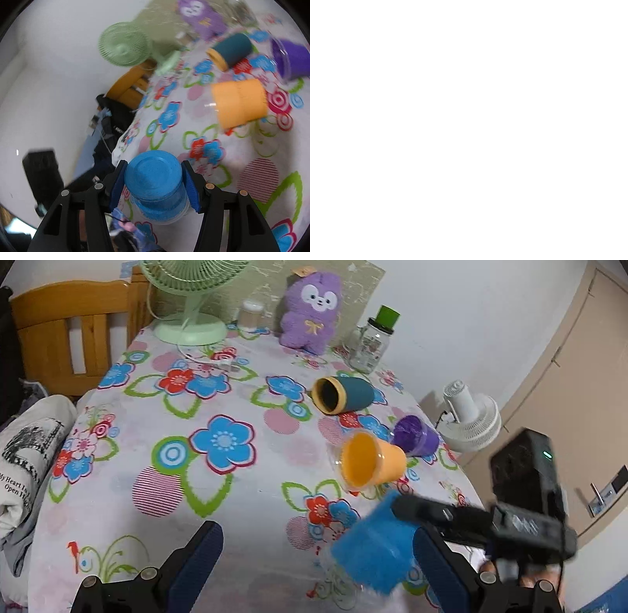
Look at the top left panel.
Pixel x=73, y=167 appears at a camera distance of 118.3 centimeters.
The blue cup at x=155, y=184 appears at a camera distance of 9.5 centimeters.
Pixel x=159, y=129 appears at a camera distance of 31.7 centimeters.
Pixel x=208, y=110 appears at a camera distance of 21.1 centimeters.
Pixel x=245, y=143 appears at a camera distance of 12.9 centimeters.
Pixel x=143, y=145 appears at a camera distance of 34.1 centimeters.
